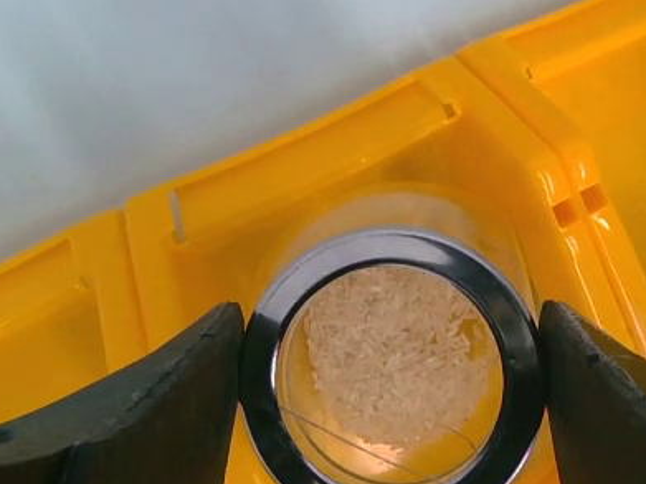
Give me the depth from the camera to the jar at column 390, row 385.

around 12.5 cm

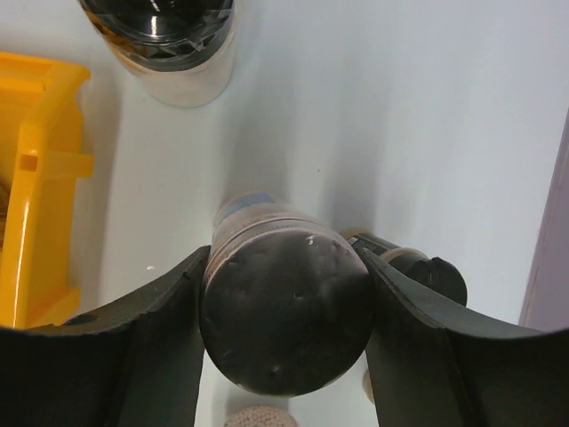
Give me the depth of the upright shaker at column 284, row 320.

around 10.6 cm

